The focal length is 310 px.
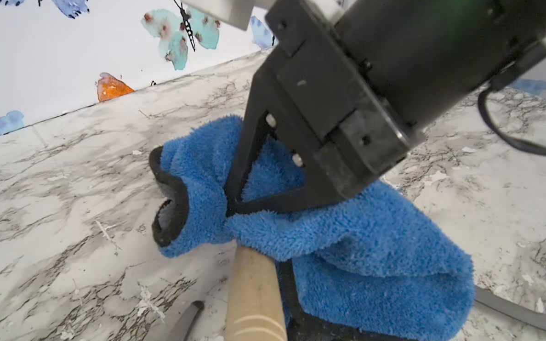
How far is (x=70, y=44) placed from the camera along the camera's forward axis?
1.377 feet

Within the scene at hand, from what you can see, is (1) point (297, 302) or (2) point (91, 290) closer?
(1) point (297, 302)

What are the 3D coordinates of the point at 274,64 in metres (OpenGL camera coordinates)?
(0.000, 0.037, -0.122)

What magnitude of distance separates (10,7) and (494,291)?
22.17 inches

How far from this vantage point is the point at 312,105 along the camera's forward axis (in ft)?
0.351

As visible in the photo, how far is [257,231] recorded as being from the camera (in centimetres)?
14.0

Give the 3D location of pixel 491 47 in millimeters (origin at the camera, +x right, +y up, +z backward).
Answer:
(63, 32, -100)

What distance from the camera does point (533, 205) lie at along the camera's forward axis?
320 mm

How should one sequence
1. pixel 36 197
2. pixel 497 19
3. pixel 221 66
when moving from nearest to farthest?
pixel 497 19
pixel 36 197
pixel 221 66

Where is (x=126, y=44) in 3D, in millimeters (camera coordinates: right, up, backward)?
(-224, 176, -473)

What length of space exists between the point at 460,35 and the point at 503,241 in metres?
0.249

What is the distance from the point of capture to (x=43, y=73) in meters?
0.408

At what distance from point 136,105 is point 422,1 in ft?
1.343

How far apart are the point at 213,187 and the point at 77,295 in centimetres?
14.9

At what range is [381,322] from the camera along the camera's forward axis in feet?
0.514

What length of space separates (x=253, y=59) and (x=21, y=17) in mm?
347

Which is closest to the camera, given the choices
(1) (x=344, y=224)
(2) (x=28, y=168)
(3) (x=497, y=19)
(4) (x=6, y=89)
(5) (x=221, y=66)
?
(3) (x=497, y=19)

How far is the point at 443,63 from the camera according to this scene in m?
0.105

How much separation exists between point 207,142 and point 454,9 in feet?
0.365

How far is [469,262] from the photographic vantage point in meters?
0.148

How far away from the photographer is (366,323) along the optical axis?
0.158 m

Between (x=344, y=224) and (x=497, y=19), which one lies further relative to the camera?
(x=344, y=224)

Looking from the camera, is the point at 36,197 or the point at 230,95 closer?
the point at 36,197
